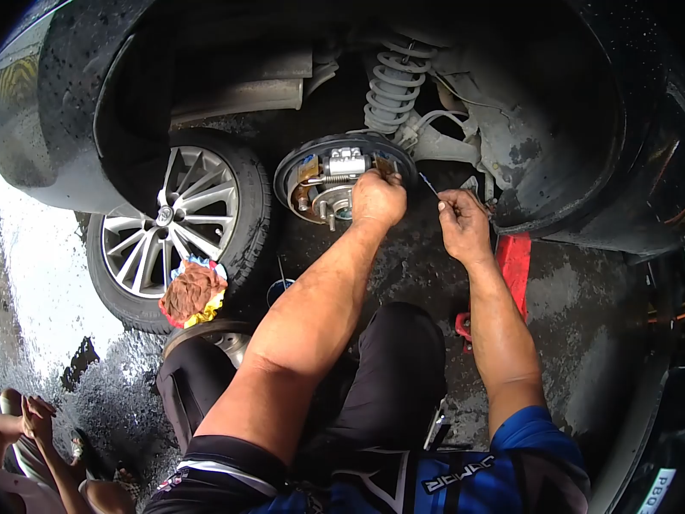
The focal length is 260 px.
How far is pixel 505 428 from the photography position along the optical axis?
23.6cm

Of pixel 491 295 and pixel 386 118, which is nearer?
pixel 491 295

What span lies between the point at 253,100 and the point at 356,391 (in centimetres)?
62.4

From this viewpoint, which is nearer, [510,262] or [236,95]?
[236,95]

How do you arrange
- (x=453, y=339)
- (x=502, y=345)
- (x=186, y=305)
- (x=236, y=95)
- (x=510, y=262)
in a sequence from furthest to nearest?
1. (x=453, y=339)
2. (x=510, y=262)
3. (x=186, y=305)
4. (x=236, y=95)
5. (x=502, y=345)

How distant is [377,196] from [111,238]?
712 mm

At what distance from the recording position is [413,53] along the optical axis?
353mm

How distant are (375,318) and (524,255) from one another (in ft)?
1.973

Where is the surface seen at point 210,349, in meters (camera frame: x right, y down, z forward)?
(-0.240, 0.166, 0.417)

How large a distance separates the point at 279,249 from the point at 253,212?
0.668 ft

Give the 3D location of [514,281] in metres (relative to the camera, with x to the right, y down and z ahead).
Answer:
(0.571, 0.076, 0.736)

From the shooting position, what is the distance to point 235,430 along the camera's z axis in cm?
16.8

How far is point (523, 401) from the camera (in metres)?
0.245

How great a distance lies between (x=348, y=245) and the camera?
0.322 metres

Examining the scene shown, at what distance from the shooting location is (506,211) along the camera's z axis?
60.9 cm

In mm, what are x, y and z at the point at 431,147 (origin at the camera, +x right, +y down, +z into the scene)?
(228, -284, 611)

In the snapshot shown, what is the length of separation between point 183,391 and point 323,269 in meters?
0.316

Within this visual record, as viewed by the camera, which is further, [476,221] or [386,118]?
[386,118]

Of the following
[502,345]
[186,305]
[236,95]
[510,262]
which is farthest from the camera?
[510,262]

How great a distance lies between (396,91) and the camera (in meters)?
0.466

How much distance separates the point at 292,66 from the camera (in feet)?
1.327

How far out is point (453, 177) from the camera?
103.5cm

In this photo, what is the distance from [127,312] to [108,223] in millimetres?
277
